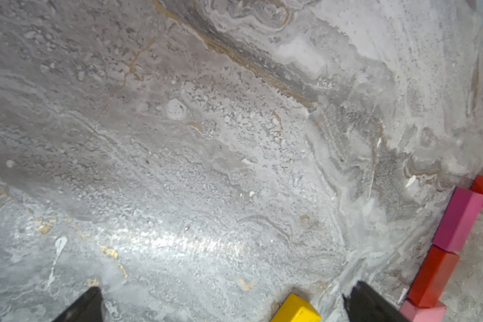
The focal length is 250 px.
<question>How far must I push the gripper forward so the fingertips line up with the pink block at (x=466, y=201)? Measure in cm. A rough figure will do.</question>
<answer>14 cm.</answer>
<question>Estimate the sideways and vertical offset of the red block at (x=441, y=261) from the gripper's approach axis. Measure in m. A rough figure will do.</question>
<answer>0.22 m to the right, 0.12 m down.</answer>
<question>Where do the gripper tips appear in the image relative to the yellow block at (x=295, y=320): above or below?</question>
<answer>Above.</answer>
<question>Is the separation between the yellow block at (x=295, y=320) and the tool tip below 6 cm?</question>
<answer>No.</answer>
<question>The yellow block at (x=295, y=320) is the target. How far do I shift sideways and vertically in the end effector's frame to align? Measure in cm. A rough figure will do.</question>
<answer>5 cm to the right, 11 cm down.</answer>
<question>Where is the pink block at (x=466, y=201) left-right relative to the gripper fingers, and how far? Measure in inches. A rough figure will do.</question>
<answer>9 in to the right.</answer>
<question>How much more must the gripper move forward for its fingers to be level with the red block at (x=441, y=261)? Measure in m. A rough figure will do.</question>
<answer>0.12 m.</answer>
